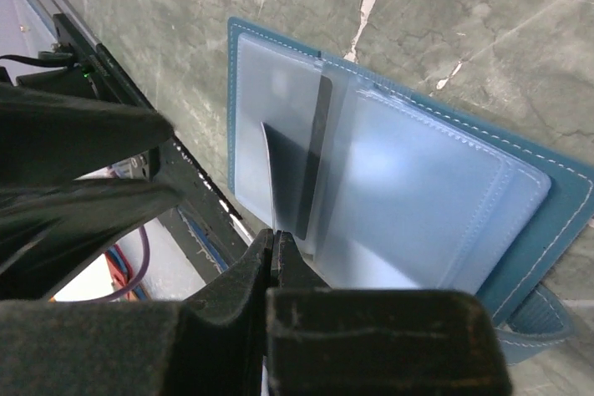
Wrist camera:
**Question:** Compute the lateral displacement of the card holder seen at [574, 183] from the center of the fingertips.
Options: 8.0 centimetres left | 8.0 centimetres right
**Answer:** 8.0 centimetres right

